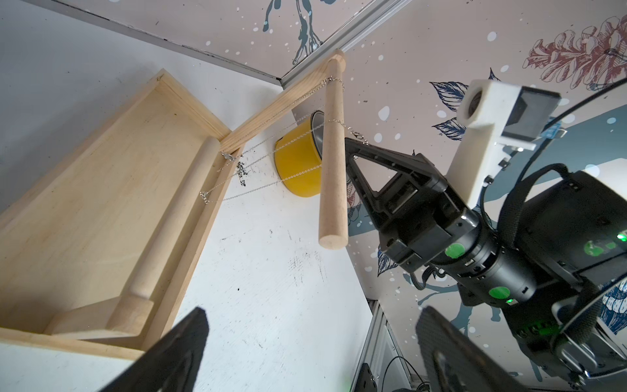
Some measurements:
1. Checking: how far is the spot at pixel <305, 273> from my camera right now?
Estimated at 18.8 inches.
2. whats closer to the camera the spot at pixel <82, 61> or the spot at pixel <396, 209>
The nearer one is the spot at pixel <396, 209>.
3. From the viewpoint of this shot, is the spot at pixel <345, 326> under 43 inches away? (Y/N)
Y.
4. Verify: the spot at pixel <114, 89> has smaller depth from the camera than the spot at pixel <80, 269>. (Y/N)
N.
5. Let me know the depth of the spot at pixel <115, 190>.
About 9.8 inches.
6. how far away is the spot at pixel <115, 190> from the spot at pixel <305, 273>
Best guess: 13.8 inches.
7. Next, the distance between the spot at pixel <82, 61> and the spot at pixel <80, 269>.
roughly 9.1 inches
